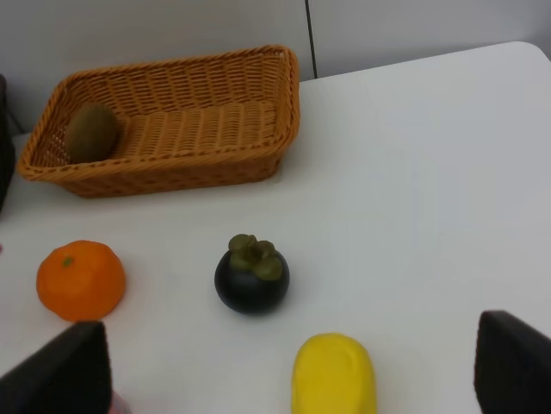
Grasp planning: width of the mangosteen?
5.9 centimetres.
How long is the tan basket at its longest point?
28.9 centimetres.
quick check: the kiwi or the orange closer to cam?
The orange.
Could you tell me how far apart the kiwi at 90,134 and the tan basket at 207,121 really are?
14.1 centimetres.
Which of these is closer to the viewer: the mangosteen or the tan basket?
The mangosteen.
